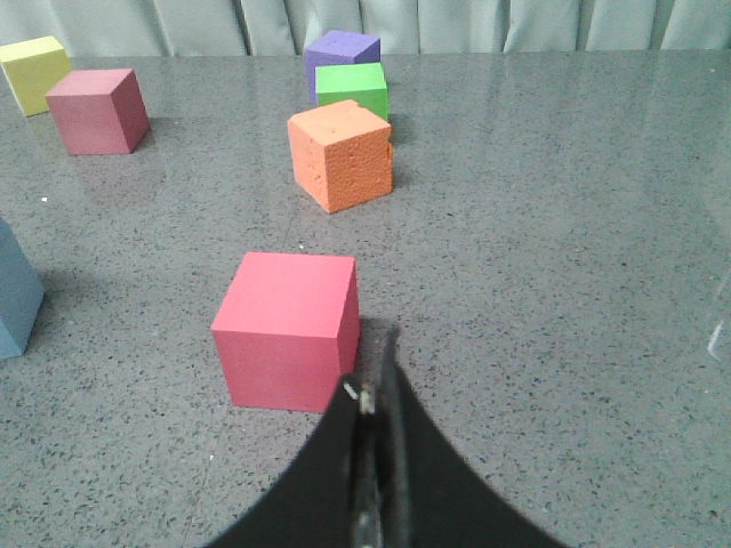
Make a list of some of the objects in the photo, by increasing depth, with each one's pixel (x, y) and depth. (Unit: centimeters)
- pink cube: [286, 329], 26.6 cm
- orange cube: [342, 151], 41.8 cm
- green cube: [364, 83], 49.6 cm
- pink cube: [94, 111], 51.0 cm
- purple cube: [336, 47], 57.2 cm
- yellow cube: [32, 67], 59.5 cm

